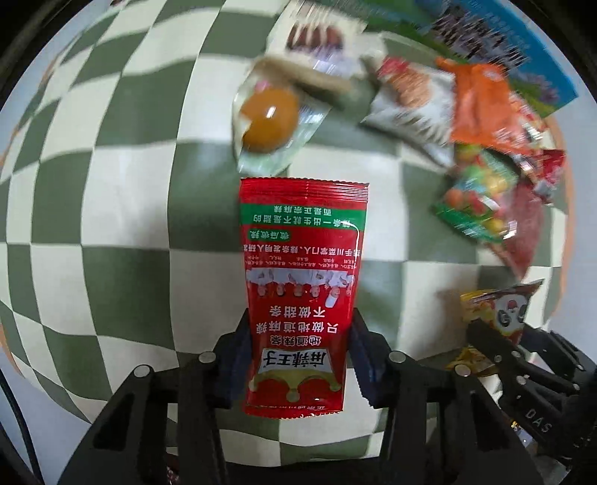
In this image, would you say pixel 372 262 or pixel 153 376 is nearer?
pixel 153 376

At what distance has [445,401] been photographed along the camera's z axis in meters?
0.058

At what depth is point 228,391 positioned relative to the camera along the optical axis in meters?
0.063

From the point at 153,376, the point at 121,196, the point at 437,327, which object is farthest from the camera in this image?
the point at 437,327

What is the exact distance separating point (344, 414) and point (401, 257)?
17.1cm

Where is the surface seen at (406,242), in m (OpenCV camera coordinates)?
(0.099, -0.010, 0.201)

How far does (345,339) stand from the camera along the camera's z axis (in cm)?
9.8

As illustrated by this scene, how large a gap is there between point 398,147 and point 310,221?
0.572ft

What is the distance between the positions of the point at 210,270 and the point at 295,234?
112 millimetres

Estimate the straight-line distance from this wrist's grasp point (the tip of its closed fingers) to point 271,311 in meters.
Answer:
0.040

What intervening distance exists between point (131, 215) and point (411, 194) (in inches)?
10.45

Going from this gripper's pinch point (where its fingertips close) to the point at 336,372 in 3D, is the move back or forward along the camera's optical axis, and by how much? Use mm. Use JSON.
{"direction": "back", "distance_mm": 32}

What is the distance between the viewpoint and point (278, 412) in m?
0.096

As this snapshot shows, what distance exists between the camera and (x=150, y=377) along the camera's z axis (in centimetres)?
6.0

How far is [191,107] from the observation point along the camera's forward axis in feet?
0.550

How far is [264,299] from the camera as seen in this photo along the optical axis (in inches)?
3.66

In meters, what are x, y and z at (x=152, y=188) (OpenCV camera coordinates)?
(-0.132, -0.057, 0.166)

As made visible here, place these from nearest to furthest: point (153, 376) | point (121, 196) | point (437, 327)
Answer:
1. point (153, 376)
2. point (121, 196)
3. point (437, 327)

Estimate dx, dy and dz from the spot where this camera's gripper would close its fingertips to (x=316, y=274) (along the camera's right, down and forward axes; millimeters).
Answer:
(6, -26, -38)

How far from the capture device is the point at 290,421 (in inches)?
7.21

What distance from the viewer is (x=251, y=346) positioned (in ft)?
0.309

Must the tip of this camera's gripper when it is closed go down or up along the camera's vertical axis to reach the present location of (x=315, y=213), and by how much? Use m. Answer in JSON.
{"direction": "up", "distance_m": 0.051}

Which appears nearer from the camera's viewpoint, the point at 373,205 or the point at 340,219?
the point at 340,219

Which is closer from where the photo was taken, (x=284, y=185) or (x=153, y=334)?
(x=284, y=185)

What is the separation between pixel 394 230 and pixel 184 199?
18.8cm

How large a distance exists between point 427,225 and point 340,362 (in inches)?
6.76

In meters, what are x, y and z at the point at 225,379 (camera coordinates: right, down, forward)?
(-0.026, 0.043, 0.066)
